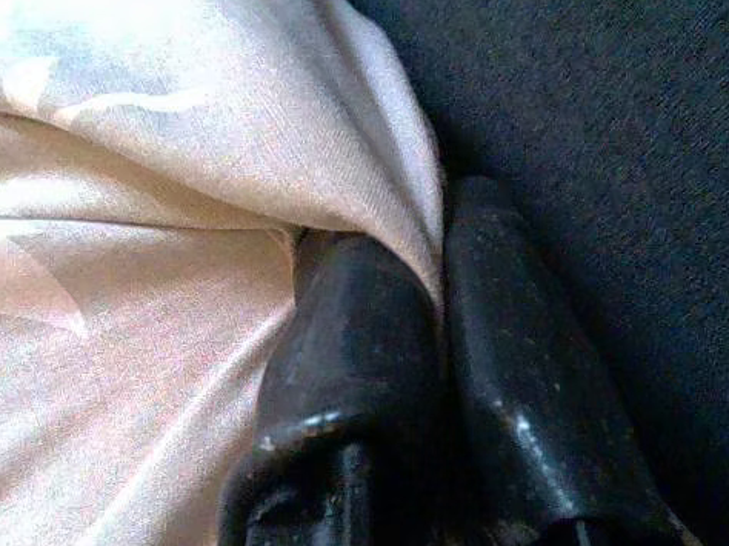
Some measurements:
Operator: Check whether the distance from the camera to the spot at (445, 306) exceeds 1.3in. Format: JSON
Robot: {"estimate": true}
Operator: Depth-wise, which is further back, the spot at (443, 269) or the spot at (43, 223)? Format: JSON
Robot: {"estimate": "spot at (43, 223)"}
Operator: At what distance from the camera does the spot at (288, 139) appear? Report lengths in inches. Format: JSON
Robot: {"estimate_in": 2.8}
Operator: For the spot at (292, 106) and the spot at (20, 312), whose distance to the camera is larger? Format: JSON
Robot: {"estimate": "spot at (20, 312)"}
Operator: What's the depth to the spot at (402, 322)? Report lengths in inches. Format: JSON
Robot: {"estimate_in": 2.3}
